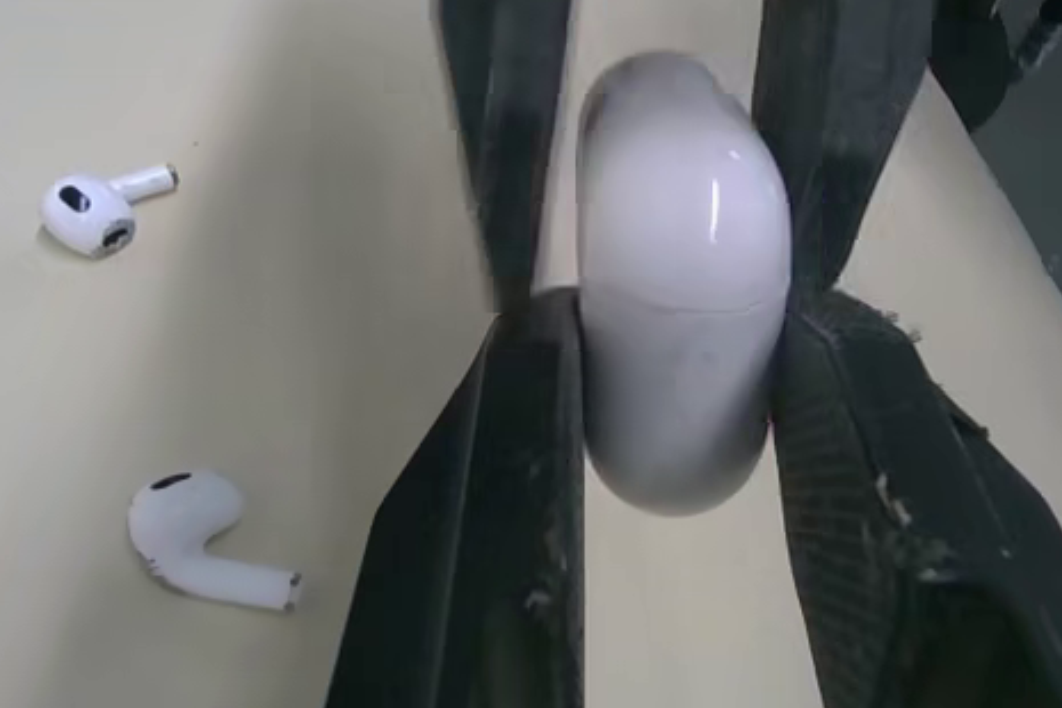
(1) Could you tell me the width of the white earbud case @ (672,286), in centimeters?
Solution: Around 1.9 centimeters across.
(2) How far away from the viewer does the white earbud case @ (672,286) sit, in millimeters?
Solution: It's about 75 millimeters away.
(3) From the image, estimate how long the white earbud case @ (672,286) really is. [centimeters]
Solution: around 4.5 centimeters
